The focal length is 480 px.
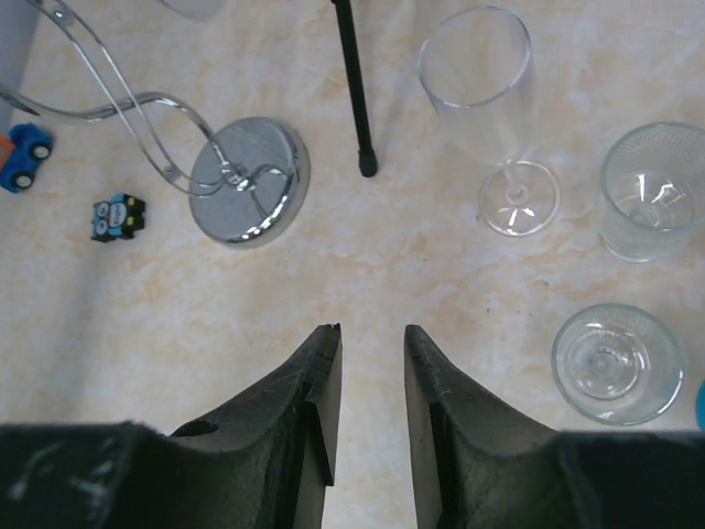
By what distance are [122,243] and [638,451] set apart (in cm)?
64.5

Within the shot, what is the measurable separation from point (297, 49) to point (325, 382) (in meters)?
0.52

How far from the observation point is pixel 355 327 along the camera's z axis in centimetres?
44.8

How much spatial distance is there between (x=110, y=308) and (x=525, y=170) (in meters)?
0.49

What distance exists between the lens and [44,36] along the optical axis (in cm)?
77.0

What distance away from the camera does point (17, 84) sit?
812 mm

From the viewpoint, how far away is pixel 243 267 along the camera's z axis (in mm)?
516

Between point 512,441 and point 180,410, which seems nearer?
point 512,441

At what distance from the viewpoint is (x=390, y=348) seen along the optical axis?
16.90 inches

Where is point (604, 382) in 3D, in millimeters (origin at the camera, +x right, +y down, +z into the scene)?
(193, 91, 350)

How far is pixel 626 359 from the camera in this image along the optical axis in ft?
1.14

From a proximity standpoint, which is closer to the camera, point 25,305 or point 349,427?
point 349,427

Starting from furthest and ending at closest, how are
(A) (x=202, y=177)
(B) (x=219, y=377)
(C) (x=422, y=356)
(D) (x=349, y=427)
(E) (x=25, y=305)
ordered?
(E) (x=25, y=305), (A) (x=202, y=177), (B) (x=219, y=377), (D) (x=349, y=427), (C) (x=422, y=356)

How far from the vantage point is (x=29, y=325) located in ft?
2.11

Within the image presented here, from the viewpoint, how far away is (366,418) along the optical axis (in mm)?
425

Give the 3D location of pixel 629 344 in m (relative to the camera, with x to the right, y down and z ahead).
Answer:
(0.212, 0.061, 0.349)

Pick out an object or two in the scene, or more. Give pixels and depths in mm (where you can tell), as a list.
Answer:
- ribbed tumbler (664, 187): 325 mm
- small glass (617, 364)
- toy car (9, 157): 673 mm
- tall flute (488, 99)

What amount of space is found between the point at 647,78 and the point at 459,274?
0.23 meters
